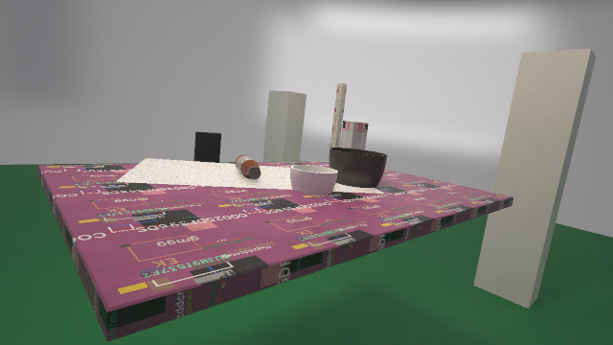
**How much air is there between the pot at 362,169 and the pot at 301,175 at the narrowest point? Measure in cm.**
6.1

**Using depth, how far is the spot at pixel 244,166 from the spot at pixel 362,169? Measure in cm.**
29.7

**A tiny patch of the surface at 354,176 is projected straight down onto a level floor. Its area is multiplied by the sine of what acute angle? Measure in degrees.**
15

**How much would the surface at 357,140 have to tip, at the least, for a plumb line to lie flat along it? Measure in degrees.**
0

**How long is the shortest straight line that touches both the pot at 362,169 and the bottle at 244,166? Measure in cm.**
19.6

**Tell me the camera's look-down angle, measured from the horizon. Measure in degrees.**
9

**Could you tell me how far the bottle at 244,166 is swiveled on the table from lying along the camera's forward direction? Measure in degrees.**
22

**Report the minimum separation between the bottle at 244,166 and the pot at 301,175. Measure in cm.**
7.1

